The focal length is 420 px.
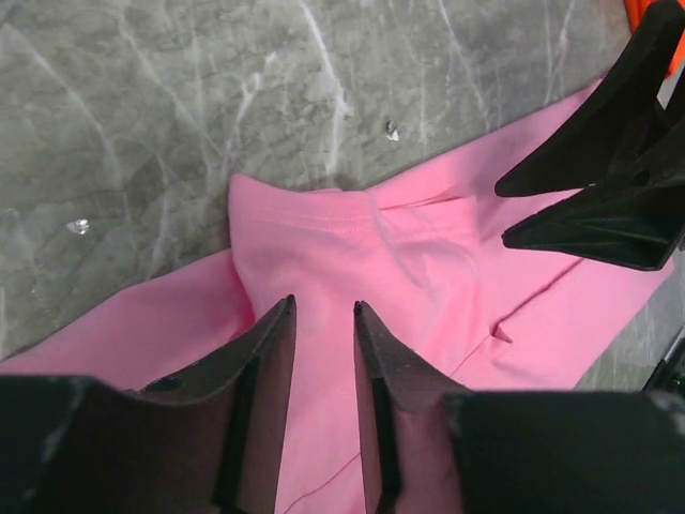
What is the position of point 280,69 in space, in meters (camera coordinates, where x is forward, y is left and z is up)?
(0.212, 0.030, 0.097)

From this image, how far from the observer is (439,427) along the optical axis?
0.036m

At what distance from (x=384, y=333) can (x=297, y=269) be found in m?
0.106

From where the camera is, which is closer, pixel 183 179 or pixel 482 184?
pixel 183 179

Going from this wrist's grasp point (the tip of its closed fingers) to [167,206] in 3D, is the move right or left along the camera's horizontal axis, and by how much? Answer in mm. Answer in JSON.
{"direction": "left", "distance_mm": 70}

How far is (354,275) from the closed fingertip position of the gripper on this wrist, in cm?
7.7

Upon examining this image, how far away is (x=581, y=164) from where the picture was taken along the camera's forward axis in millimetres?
246

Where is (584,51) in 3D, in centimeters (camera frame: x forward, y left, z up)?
(39.4, -23.2, 19.7)

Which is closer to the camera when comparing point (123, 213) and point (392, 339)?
point (392, 339)

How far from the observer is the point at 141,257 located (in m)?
0.178

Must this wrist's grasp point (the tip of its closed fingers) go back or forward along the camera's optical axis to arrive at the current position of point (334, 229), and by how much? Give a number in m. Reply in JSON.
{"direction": "forward", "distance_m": 0.069}

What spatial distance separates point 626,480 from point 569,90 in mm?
435

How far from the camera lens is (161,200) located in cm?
18.2

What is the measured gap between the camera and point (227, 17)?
19.4cm

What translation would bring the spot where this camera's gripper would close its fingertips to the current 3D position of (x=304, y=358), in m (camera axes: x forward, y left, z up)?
(0.069, 0.013, -0.034)

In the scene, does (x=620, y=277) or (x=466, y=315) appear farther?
(x=620, y=277)

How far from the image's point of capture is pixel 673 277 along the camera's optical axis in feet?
1.883

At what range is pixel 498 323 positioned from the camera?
0.329 m

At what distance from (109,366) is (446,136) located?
241 mm

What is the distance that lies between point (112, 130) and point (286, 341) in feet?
0.387

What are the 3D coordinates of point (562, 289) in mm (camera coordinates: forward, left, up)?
(381, -203, -27)

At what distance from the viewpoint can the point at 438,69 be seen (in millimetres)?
278

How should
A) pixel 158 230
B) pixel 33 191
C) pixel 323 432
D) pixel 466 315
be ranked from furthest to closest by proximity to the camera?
pixel 466 315
pixel 323 432
pixel 158 230
pixel 33 191

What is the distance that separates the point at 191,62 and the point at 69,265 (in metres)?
0.101

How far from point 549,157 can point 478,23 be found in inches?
4.99

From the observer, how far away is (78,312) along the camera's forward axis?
0.166 metres

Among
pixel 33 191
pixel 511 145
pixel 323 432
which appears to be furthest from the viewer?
pixel 511 145
